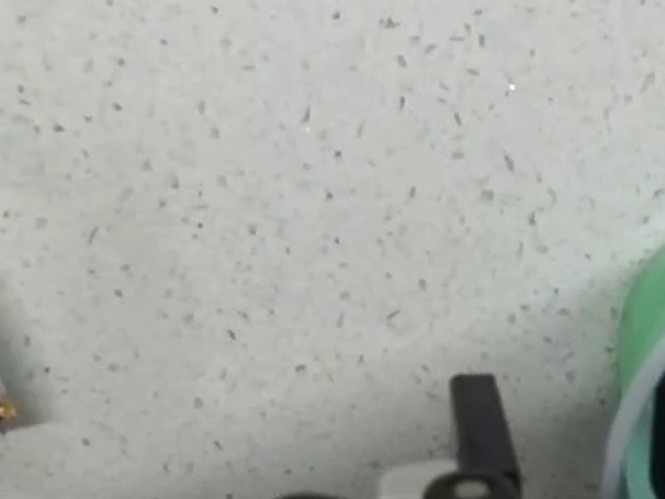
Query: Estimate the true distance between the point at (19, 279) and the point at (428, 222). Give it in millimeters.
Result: 112 mm.
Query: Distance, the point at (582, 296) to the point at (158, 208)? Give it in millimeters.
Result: 113 mm.
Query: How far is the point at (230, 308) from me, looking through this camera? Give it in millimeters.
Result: 277 mm.
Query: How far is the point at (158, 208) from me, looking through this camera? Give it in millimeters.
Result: 276 mm.
